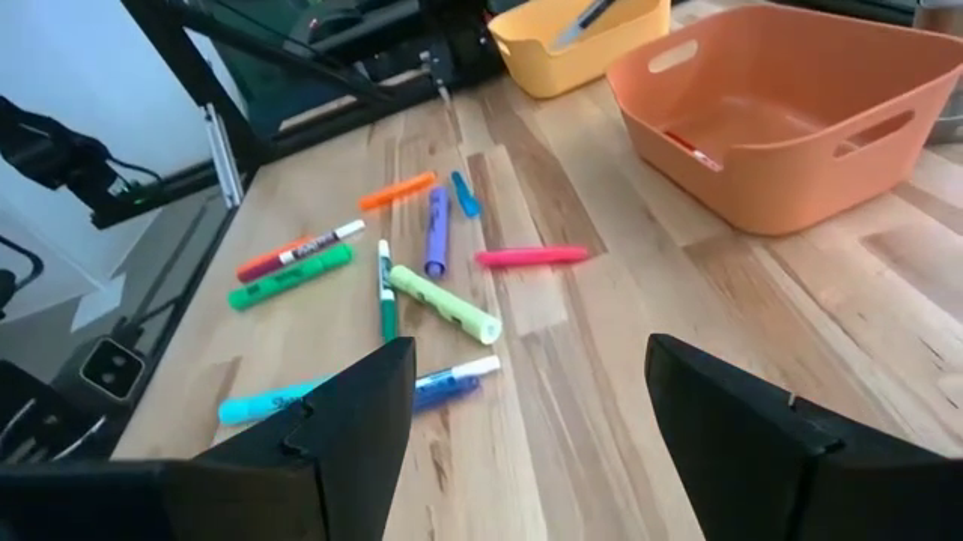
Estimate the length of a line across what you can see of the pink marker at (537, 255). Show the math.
Physical size ≈ 8.7 cm
Edge pixels: (476, 259), (587, 253)
Size in pixels = sqrt((587 - 476)^2 + (259 - 253)^2) = 111 px
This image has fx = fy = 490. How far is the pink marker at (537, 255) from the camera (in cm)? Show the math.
Depth = focal length * physical size / size in pixels = 490 * 8.7 / 111 = 38.4 cm
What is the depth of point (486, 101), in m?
0.646
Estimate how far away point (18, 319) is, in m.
2.974
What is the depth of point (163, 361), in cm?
44.2
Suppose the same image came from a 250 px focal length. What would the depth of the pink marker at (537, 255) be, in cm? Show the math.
Depth = focal length * physical size / size in pixels = 250 * 8.7 / 111 = 19.6 cm
